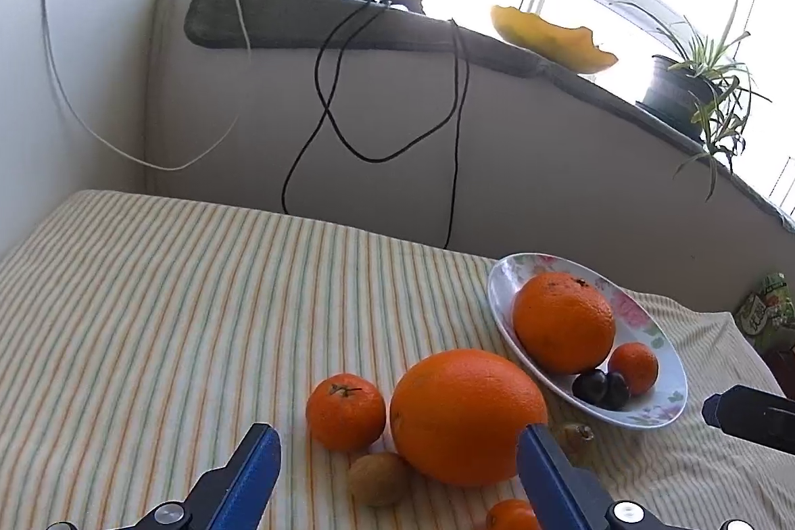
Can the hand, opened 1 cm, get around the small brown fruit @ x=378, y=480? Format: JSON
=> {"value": false}
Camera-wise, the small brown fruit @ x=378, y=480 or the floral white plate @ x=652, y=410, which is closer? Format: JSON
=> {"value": "small brown fruit"}
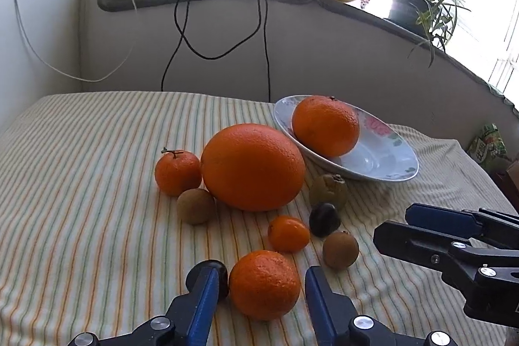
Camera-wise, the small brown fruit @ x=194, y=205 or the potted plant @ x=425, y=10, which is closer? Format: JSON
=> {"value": "small brown fruit"}
